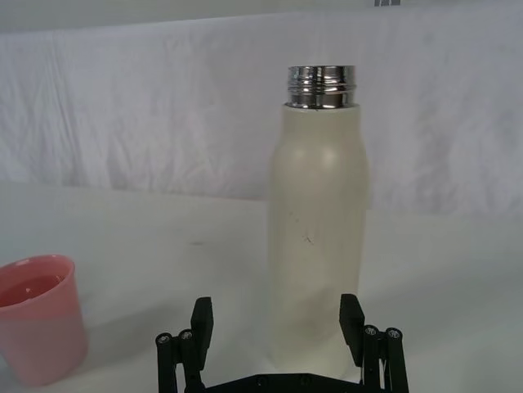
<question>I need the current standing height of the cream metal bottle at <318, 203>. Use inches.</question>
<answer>8.7</answer>
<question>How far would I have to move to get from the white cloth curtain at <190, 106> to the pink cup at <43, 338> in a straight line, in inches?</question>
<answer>18.7</answer>
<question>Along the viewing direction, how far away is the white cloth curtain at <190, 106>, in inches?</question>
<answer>24.2</answer>
